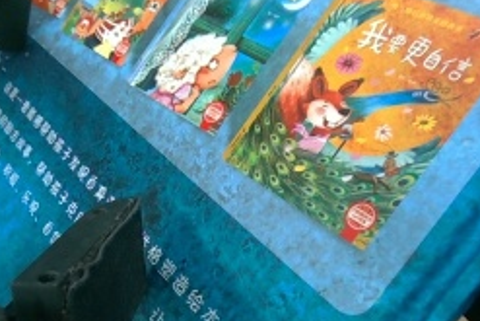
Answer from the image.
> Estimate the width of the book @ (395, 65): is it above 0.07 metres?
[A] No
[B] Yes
[A] No
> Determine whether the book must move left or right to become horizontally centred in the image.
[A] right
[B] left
[B] left
